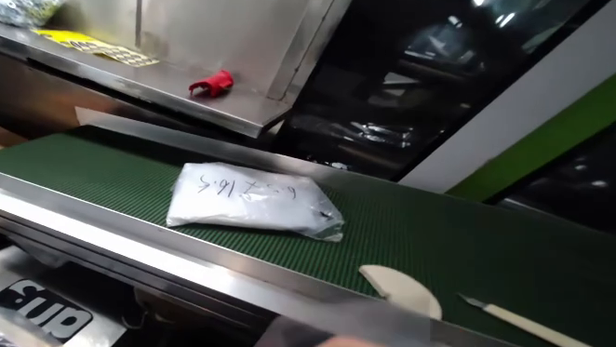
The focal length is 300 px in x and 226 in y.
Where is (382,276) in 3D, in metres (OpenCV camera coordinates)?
(0.085, 0.154, 0.350)

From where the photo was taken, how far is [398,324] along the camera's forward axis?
0.293 meters

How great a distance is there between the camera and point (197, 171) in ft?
1.499

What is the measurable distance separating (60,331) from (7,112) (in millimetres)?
806

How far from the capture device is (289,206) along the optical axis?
1.402ft

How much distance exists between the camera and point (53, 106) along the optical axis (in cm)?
64.8

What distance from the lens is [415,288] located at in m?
0.344

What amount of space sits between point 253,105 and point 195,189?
23.0cm

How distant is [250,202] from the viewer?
40.3cm

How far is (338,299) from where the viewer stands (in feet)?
0.984

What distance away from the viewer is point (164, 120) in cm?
60.9

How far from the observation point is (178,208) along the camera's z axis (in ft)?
1.181

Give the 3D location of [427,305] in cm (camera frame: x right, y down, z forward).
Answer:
(12.5, 18.3, 32.9)

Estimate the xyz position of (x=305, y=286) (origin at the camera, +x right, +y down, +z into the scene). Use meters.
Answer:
(0.001, 0.156, 0.300)
